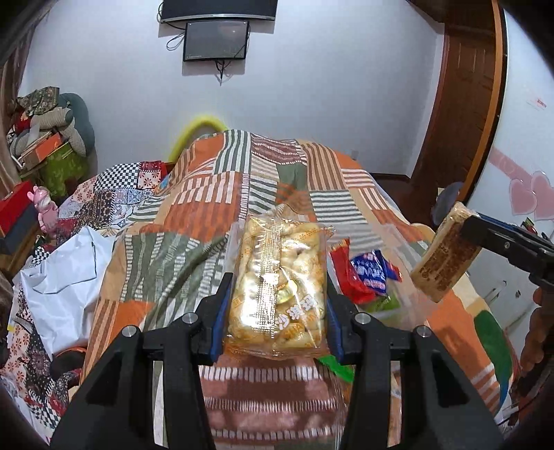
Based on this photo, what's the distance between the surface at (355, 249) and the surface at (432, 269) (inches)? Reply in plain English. In the real scene, the surface at (355, 249) and the surface at (432, 269) are separated by 10.4 inches, point to point.
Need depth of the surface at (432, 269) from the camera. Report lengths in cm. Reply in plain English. Measured from the camera, the surface at (432, 269) is 12.7 centimeters away.
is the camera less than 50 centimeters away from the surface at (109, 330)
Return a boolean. True
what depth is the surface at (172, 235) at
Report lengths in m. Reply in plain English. The distance from the camera to the surface at (172, 235) is 0.309 meters.
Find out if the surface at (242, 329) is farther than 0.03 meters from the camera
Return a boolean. True
